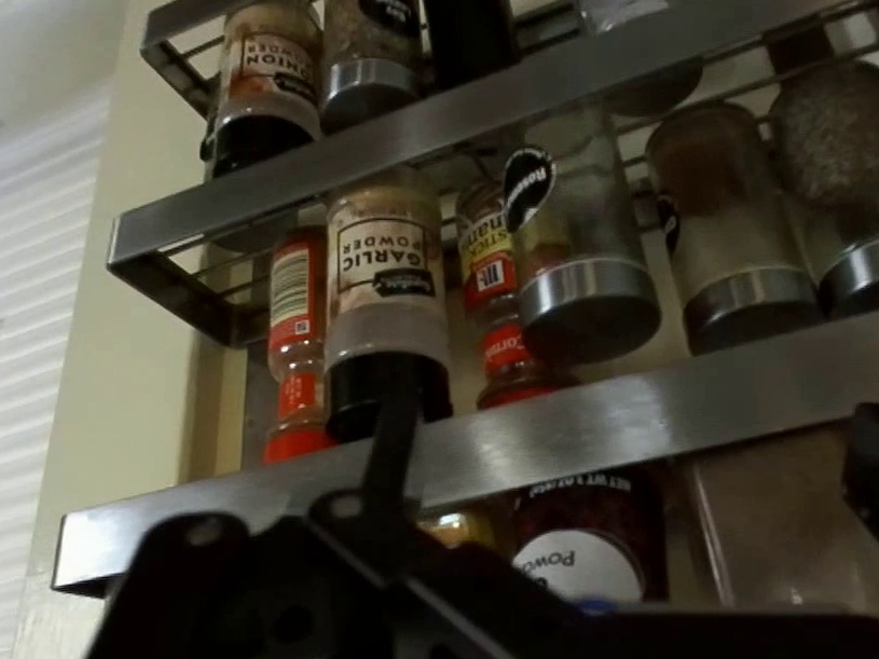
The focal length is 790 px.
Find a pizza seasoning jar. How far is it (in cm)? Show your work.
Position in the image: (372, 43)
Opposite edges: (324, 41), (421, 45)
Apparent size = √((421 - 324)² + (45 - 41)²) = 97 px
True size ≈ 4.0 cm
Distance from the camera = focal length × true size / apparent size = 790 × 4.0 / 97 = 32.6 cm
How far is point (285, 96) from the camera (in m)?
0.333
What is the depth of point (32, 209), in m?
0.659
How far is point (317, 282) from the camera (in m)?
0.312
